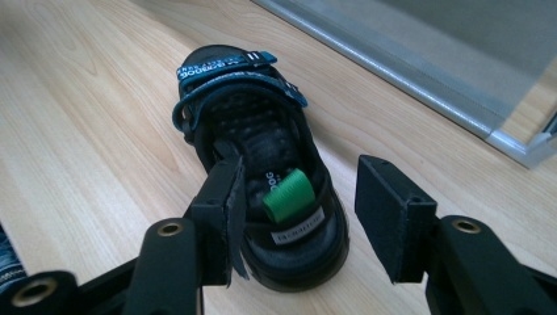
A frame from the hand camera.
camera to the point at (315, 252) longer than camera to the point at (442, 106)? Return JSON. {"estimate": false}
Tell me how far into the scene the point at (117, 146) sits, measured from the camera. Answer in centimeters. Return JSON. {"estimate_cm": 23.8}
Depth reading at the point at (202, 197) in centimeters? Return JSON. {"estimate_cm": 7.5}
